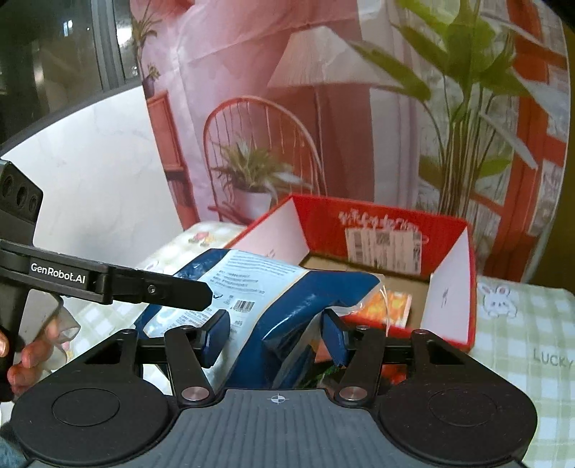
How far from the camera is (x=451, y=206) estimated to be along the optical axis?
0.448 metres

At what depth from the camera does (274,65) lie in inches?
18.34

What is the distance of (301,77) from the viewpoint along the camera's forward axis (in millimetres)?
449

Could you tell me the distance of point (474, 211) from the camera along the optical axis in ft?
1.365

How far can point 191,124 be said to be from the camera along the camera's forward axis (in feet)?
2.417

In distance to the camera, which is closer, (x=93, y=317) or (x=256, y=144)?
(x=93, y=317)

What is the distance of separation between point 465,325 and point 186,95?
0.850 meters

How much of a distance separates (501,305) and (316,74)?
52.9 cm

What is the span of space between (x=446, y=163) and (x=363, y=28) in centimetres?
28.8

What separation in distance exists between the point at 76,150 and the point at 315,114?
1.026 m

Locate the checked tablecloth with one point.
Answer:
[521, 324]

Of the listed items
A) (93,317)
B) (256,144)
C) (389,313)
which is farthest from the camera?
(256,144)

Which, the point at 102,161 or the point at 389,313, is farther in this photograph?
the point at 102,161

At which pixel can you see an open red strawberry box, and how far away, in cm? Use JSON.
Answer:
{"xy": [377, 220], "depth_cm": 39.3}

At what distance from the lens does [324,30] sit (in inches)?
14.28

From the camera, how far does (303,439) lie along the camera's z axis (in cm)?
4.2

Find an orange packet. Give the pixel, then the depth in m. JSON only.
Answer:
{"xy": [395, 304], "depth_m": 0.339}

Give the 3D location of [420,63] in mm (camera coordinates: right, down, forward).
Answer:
(245, -316, 319)

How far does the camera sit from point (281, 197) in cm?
65.4

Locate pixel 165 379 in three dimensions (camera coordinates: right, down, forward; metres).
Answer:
(-0.156, 0.181, 0.329)
